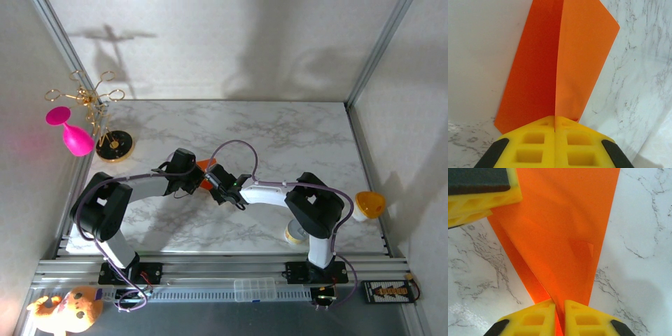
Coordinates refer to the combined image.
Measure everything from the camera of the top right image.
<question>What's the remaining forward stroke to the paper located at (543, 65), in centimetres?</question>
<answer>2.1</answer>
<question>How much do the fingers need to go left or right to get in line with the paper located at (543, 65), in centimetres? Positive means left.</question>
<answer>0.8</answer>
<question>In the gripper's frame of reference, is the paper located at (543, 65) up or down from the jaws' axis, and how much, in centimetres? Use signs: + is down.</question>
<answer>-3.3</answer>
